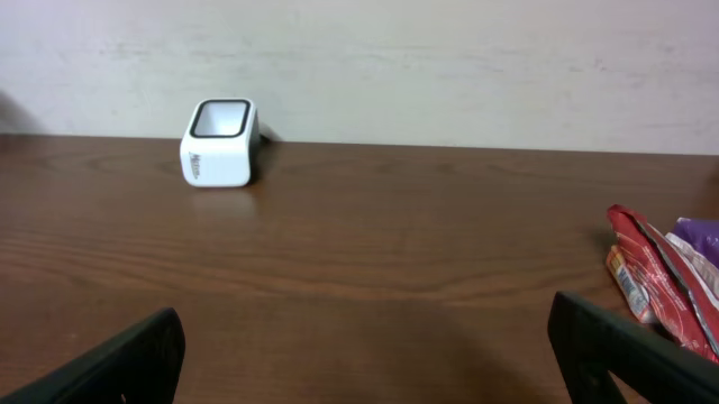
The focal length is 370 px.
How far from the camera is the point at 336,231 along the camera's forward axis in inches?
15.98

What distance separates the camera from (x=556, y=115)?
22.22 inches

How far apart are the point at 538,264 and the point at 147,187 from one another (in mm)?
485

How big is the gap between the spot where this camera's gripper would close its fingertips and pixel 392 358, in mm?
198

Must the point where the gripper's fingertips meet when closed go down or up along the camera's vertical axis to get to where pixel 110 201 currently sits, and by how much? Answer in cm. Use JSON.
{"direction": "up", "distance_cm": 3.3}

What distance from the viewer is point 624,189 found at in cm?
49.2

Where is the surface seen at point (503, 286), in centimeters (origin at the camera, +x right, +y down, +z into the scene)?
(13.6, 8.0, 33.5)

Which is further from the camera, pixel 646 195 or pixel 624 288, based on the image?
pixel 646 195

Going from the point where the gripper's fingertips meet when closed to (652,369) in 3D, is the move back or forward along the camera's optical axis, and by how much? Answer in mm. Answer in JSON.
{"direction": "back", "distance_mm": 32}

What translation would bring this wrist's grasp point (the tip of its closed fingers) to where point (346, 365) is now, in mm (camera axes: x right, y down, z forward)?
(-7, 86, 171)

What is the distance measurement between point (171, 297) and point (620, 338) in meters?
0.336

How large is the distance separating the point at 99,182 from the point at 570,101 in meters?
0.693

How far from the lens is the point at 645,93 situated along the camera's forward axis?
53.9 cm

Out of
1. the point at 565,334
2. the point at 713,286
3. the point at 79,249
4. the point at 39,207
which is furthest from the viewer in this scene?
the point at 39,207

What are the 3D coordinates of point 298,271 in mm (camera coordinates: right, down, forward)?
(-56, 68, 352)

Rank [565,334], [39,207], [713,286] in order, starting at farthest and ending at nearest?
[39,207] > [713,286] > [565,334]

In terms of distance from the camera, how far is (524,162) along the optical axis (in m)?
0.563

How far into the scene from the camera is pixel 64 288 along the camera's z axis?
1.081ft

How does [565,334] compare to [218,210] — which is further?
[218,210]

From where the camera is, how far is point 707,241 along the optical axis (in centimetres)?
31.6

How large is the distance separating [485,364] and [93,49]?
679 mm

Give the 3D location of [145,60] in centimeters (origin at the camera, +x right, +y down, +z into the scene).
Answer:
(-32.7, -21.8, 56.0)

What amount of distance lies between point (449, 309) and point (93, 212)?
422 millimetres

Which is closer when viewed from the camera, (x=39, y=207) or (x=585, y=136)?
(x=39, y=207)

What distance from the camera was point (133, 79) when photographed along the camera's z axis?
1.895ft

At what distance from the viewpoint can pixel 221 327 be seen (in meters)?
0.295

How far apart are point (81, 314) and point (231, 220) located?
0.165 meters
